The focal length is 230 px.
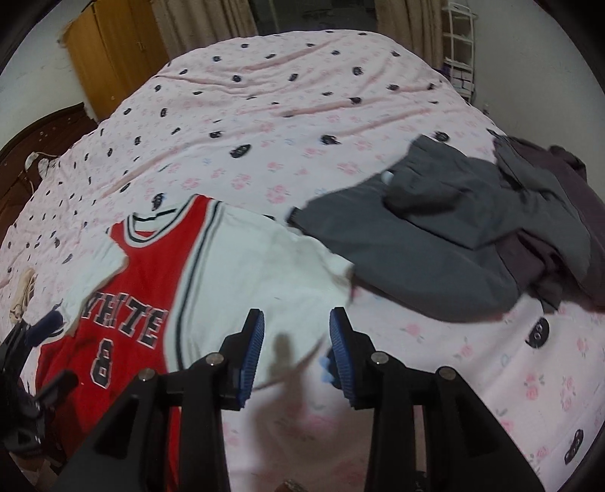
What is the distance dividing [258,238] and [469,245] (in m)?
0.18

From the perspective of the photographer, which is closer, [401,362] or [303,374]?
[401,362]

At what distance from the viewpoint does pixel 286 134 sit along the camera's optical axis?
32.5 centimetres

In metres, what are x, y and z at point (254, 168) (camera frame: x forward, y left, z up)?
(0.288, 0.056, 0.113)

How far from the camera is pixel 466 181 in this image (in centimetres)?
16.1

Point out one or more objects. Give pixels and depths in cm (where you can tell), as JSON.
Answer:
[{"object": "pink printed bedspread", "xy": [284, 95], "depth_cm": 48.5}, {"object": "small beige cloth", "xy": [21, 299]}, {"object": "wooden wardrobe", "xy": [114, 57]}]

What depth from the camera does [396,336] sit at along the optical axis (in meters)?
0.14

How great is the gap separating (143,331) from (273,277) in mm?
128

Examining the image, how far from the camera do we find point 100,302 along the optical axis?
0.19 metres

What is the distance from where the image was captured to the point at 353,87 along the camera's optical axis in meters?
0.43

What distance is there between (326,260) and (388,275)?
0.04 meters

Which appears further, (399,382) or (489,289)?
(489,289)

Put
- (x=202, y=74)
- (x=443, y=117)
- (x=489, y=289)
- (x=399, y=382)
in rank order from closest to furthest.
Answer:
(x=399, y=382) < (x=489, y=289) < (x=443, y=117) < (x=202, y=74)

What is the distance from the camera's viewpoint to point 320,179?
0.25 metres

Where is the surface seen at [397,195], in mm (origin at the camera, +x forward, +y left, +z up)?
(177, -84, 49)

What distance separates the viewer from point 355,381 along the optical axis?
6.8 centimetres

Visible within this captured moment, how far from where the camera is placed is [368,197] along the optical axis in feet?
0.64

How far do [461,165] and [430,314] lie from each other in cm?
17.4
